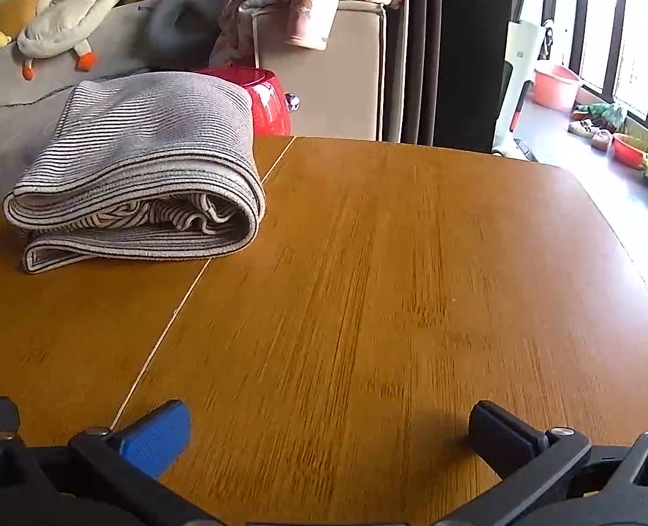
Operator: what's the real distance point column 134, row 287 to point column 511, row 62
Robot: 166.1 centimetres.
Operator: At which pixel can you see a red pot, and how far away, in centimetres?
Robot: column 266, row 100, 54.5 centimetres
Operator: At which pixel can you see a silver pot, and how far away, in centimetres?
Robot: Not in view.
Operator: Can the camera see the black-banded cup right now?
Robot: No.
